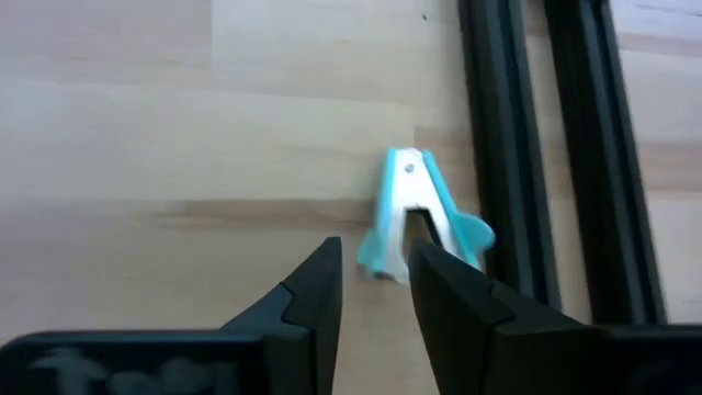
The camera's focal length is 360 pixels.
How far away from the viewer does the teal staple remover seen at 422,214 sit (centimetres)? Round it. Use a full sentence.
The depth of the teal staple remover seen at 422,214 is 15 centimetres.
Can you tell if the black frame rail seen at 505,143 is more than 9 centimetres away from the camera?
yes
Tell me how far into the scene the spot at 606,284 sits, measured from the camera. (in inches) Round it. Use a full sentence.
The camera is separated from the spot at 606,284 by 7 inches.
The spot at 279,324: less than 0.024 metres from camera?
no
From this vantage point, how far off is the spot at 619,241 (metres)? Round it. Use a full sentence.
The camera sees the spot at 619,241 at a depth of 0.17 metres.
